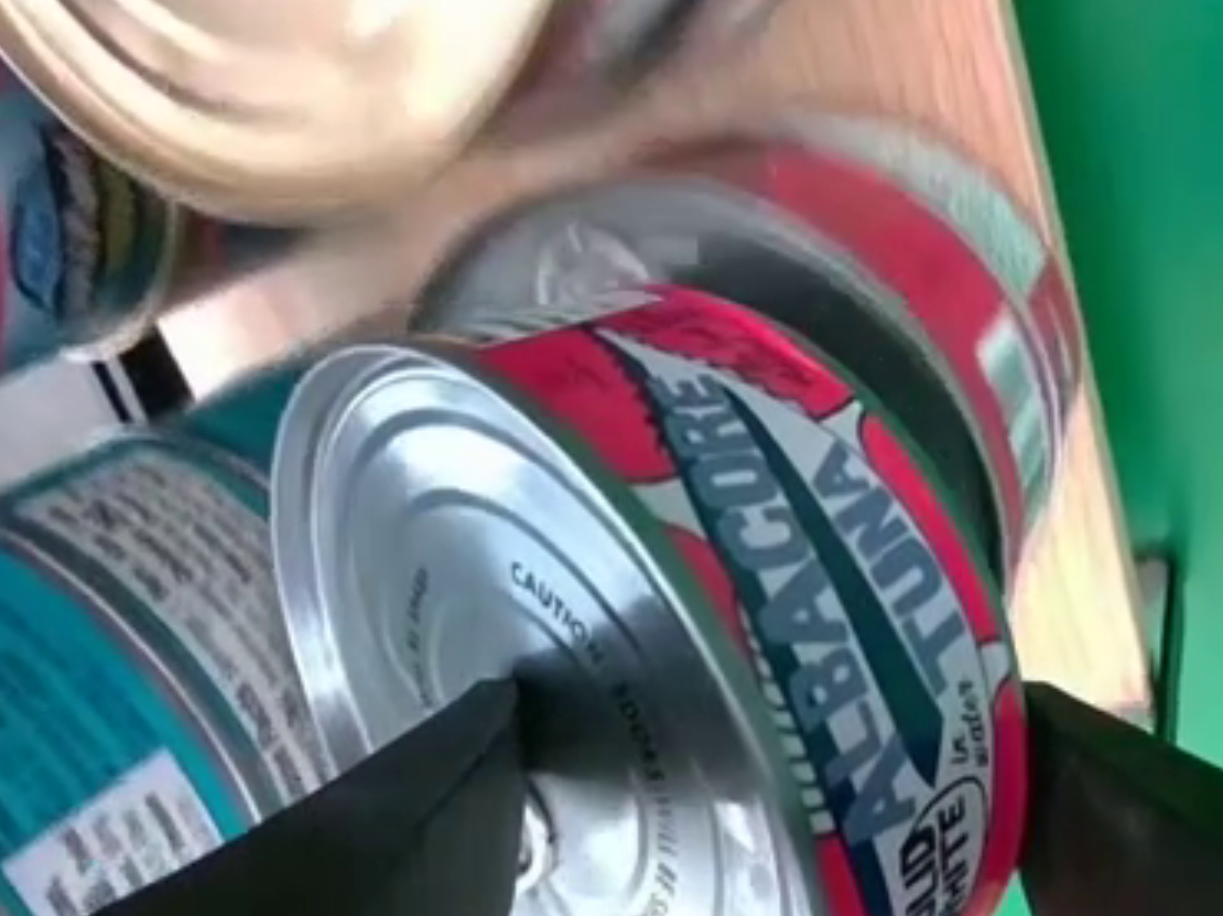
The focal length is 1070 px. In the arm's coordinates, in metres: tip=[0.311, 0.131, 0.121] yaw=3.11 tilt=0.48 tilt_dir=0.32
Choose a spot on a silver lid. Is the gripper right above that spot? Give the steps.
Silver lid: at (573, 828)
Where the gripper would land: (779, 723)
Error right in the image ≈ -0.014 m
Error up in the image ≈ -0.004 m
Image right, in the arm's axes = (cos(yaw), sin(yaw)) = (cos(3.11), sin(3.11)) = (-1.000, 0.032)
Image up, in the arm's axes = (-sin(yaw), cos(yaw)) = (-0.032, -1.000)
Move = error right × image right + error up × image up = -0.014 × (-1.000, 0.032) + (-0.004) × (-0.032, -1.000) = (0.014, 0.004) m
Goal = tip + move = (0.311, 0.131) + (0.014, 0.004) = (0.325, 0.135) m
Length of the move = √(0.014² + 0.004²) = 0.015 m
Lined up (within 0.02 m)? 0.015 < 0.02, so yes
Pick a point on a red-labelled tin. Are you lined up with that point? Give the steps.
Red-labelled tin: at (837, 596)
Where the gripper would land: (779, 723)
Error right in the image ≈ 0.008 m
Error up in the image ≈ 0.024 m
Image right, in the arm's axes = (cos(yaw), sin(yaw)) = (cos(3.11), sin(3.11)) = (-1.000, 0.032)
Image up, in the arm's axes = (-sin(yaw), cos(yaw)) = (-0.032, -1.000)
Move = error right × image right + error up × image up = 0.008 × (-1.000, 0.032) + 0.024 × (-0.032, -1.000) = (-0.009, -0.024) m
Goal = tip + move = (0.311, 0.131) + (-0.009, -0.024) = (0.302, 0.107) m
Length of the move = √((-0.009)² + (-0.024)²) = 0.026 m
Lined up (within 0.02 m)? 0.026 ≥ 0.02, so no
